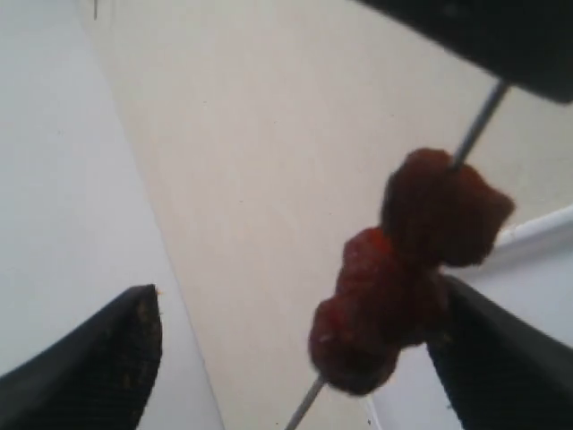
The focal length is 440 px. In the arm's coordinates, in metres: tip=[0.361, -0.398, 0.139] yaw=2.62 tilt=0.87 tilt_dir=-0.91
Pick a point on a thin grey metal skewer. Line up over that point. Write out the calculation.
Thin grey metal skewer: pixel (309, 399)
Where the gripper would land: (509, 246)
Offset right in the image ≈ -0.146 m
Offset up in the image ≈ -0.141 m
Image right, in the arm's axes = (cos(yaw), sin(yaw)) = (cos(2.62), sin(2.62)) = (-0.867, 0.498)
Image up, in the arm's axes = (-sin(yaw), cos(yaw)) = (-0.498, -0.867)
Move = offset right · image right + offset up · image up = -0.146 · (-0.867, 0.498) + (-0.141) · (-0.498, -0.867) = (0.197, 0.050) m
Goal = tip + move = (0.361, -0.398) + (0.197, 0.050) = (0.558, -0.348) m
Distance to move = √(0.197² + 0.050²) = 0.203 m
Lined up already (within 0.02 m)? 0.203 ≥ 0.02, so no
